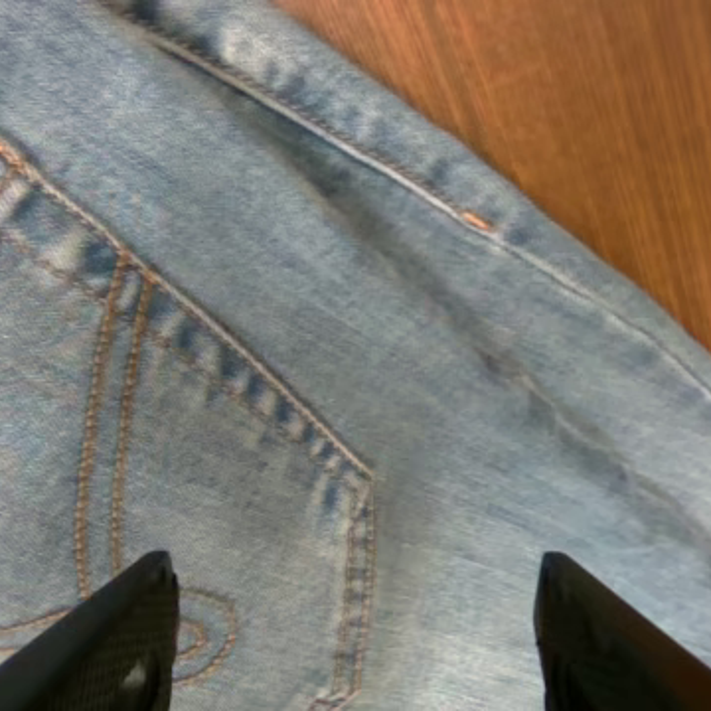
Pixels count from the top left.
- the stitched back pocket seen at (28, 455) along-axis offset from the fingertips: 31 mm.
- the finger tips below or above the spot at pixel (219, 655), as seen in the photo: Above.
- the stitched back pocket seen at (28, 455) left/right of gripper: Left.
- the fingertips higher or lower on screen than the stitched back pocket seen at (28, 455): Lower.
